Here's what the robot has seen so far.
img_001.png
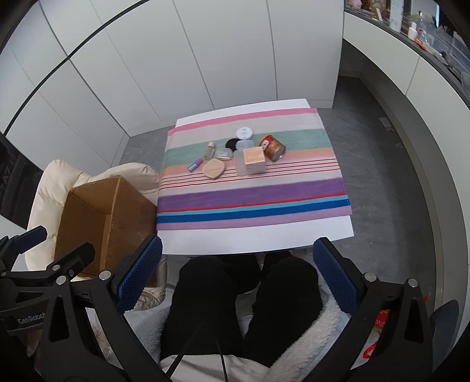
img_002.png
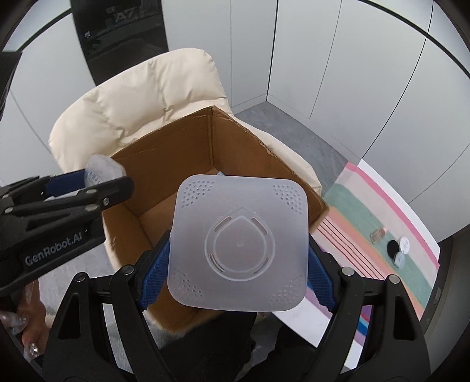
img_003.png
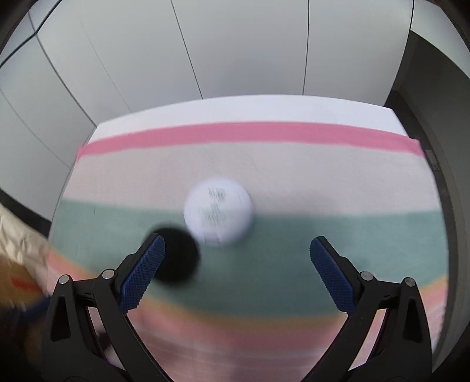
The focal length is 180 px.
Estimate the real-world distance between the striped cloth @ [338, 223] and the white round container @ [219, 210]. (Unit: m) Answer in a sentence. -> It comes to 0.109 m.
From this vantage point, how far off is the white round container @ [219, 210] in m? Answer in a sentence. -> It's about 0.152 m away.
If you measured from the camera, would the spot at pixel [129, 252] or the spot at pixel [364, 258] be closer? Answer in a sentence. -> The spot at pixel [364, 258] is nearer.
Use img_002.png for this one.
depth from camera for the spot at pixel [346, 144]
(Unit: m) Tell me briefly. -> 1.023 m, roughly.
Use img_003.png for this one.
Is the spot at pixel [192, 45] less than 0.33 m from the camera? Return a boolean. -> False
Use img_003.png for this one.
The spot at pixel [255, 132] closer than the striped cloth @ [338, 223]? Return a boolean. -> False
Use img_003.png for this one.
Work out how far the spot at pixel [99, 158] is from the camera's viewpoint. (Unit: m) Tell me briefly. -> 0.236 m or so.
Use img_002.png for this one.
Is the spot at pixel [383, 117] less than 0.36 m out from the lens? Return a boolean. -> False
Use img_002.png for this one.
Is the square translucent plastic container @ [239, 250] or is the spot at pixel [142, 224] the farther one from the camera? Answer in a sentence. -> The spot at pixel [142, 224] is deeper.
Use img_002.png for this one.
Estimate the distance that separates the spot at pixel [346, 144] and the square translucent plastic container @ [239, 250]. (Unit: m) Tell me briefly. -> Roughly 1.225 m in a straight line.
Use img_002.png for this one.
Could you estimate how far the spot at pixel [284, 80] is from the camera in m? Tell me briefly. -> 1.133 m or so.
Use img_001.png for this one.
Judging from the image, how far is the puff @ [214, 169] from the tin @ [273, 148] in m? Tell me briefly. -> Looks like 0.189 m.
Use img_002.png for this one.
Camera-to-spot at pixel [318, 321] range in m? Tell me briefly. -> 0.281 m.
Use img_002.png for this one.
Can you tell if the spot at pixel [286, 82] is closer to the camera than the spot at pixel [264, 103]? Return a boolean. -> True
